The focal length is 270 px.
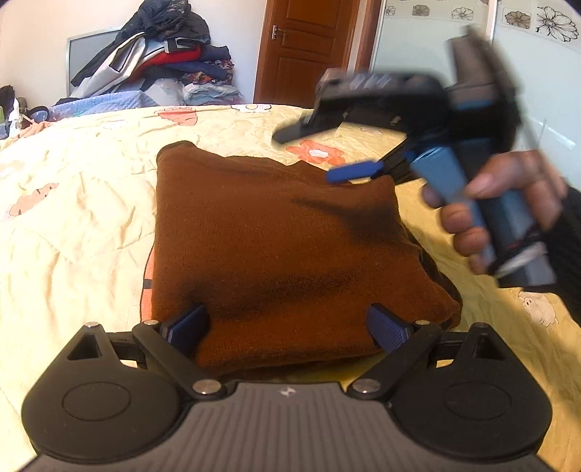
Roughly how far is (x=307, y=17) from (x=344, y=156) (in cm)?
237.4

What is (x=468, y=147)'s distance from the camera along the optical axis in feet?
0.472

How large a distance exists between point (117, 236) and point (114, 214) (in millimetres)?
39

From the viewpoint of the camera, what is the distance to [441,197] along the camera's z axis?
0.532 ft

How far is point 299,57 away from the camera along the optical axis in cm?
209.9

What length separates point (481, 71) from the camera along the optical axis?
0.374ft

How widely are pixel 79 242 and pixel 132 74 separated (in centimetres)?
180.6

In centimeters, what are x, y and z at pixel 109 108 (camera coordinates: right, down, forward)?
(-57.5, -43.3, 66.7)

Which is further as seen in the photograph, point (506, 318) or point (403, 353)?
point (506, 318)

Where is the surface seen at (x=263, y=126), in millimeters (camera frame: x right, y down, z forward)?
(-48, -231, 508)

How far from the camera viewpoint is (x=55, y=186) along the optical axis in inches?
10.03

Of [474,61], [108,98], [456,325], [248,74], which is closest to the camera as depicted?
[474,61]

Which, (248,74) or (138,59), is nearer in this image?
(138,59)

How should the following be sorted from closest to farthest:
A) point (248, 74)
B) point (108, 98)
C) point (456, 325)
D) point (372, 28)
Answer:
point (456, 325), point (108, 98), point (372, 28), point (248, 74)

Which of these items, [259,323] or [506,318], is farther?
[506,318]

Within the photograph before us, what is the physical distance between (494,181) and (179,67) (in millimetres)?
2029

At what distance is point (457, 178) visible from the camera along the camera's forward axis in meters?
0.151

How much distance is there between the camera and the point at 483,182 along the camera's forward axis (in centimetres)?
13.0

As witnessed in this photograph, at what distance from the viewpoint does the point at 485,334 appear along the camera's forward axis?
0.075 metres

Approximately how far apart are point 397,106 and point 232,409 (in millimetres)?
161

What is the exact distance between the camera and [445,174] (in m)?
0.155

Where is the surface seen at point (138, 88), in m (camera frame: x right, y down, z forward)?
(-1.007, -1.043, 1.430)

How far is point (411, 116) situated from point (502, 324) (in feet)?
0.668
